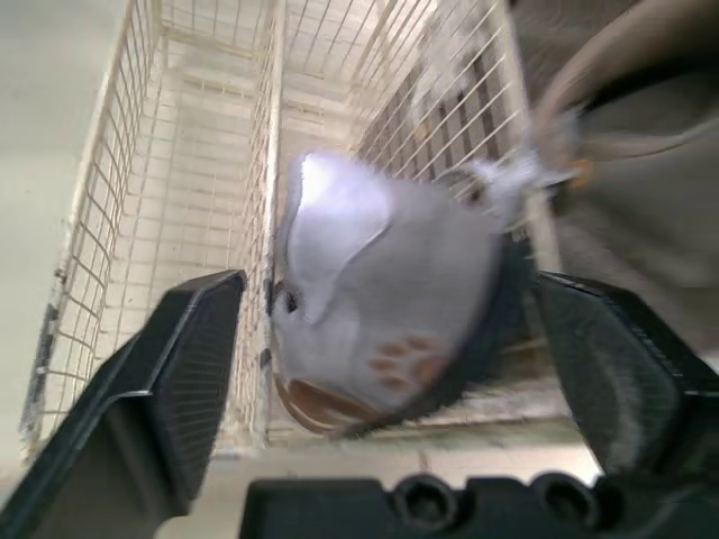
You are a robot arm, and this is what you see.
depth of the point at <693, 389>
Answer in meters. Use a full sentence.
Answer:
Along the camera's viewing axis, the point at <693, 389> is 0.062 m out.
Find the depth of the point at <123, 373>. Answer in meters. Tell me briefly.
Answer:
The point at <123, 373> is at a depth of 0.063 m.
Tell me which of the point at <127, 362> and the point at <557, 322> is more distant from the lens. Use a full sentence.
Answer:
For the point at <127, 362> versus the point at <557, 322>, the deeper object is the point at <557, 322>.
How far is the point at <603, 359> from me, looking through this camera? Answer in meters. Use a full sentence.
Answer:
Relative to the camera, the point at <603, 359> sits at a depth of 0.077 m.
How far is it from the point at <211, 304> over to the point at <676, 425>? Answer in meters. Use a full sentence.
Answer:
As the crow flies, the point at <211, 304> to the point at <676, 425> is 0.078 m.
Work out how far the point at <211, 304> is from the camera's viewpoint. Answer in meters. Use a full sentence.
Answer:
The z-distance from the camera to the point at <211, 304> is 0.082 m.
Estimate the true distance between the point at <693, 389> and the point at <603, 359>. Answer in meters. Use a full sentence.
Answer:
The distance separating the point at <693, 389> and the point at <603, 359> is roughly 0.016 m.
